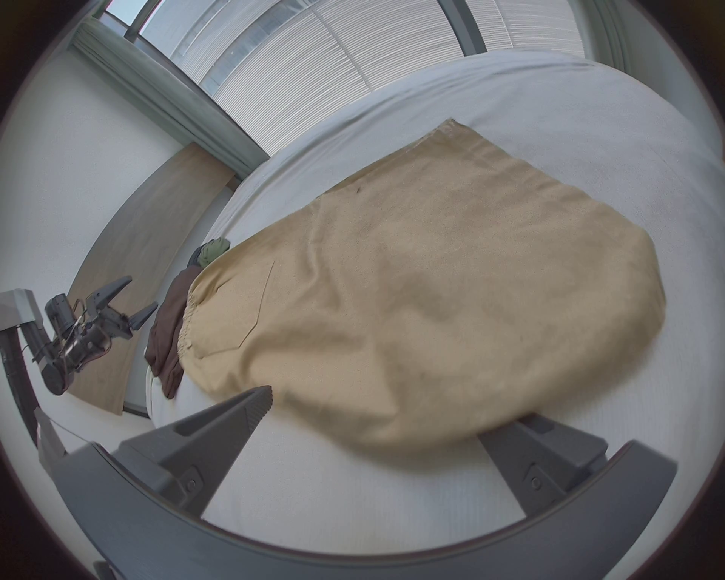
whats closer to the camera the surface at (183,251) or the surface at (472,182)
The nearer one is the surface at (472,182).
Work out which of the surface at (306,263) and the surface at (256,368) is closer to the camera.
The surface at (256,368) is nearer.
How far does the camera sit from the surface at (278,278)? A rough figure will do.
19cm from the camera.
60cm — is the surface at (230,128) closer than that to the camera? Answer yes or no.
no
Along the viewing direction, how far away is the surface at (201,330)? A rough figure will do.
I'd say 20cm.
Please give distance of the surface at (201,330) from the surface at (256,368). A rough figure will do.
Just about 14cm.
Give the 3D distance separating the surface at (183,251) and the surface at (278,278). A rough figure will do.
About 103cm apart.
The surface at (306,263) is how far from the surface at (472,182)? A rough figure will do.
Somewhere around 16cm.
